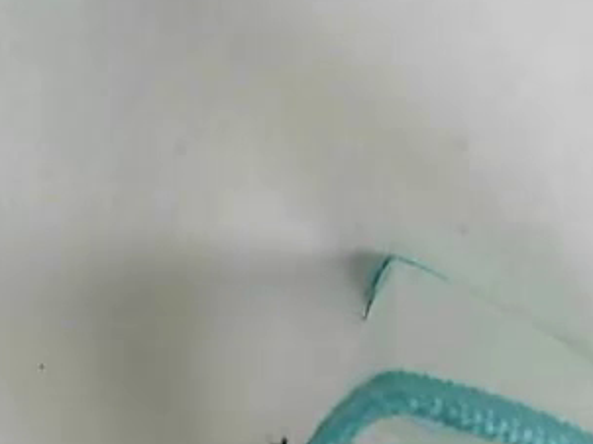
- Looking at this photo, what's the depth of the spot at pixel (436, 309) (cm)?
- Around 30.0 cm.
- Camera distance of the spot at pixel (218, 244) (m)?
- Somewhere near 0.309 m.
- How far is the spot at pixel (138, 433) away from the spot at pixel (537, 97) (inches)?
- 7.2 in
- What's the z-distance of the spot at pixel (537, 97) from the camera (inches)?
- Close to 12.7 in.
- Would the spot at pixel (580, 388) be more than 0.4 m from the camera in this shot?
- No.
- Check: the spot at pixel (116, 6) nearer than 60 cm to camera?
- Yes.
